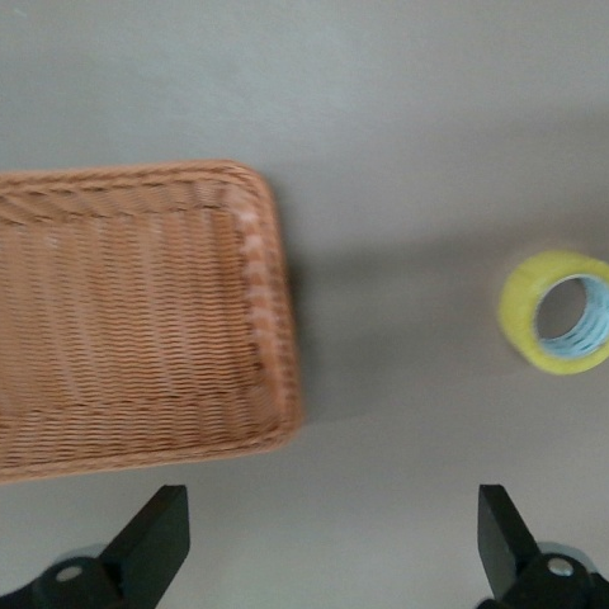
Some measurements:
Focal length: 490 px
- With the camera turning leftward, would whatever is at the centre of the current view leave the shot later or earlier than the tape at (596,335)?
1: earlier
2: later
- 2
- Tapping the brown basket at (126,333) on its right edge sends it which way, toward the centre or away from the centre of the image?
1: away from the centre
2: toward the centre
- 1
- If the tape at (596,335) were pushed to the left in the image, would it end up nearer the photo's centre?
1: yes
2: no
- 1
